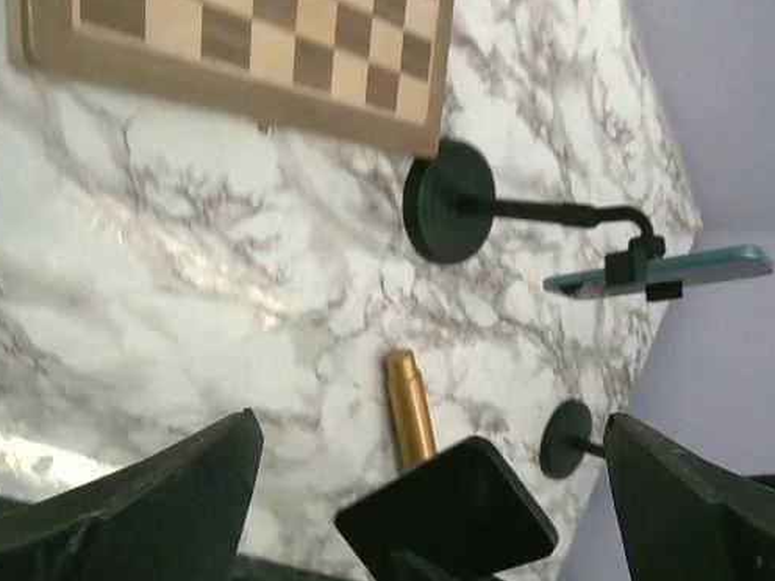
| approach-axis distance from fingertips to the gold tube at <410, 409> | 227 millimeters |
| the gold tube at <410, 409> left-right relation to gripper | left |
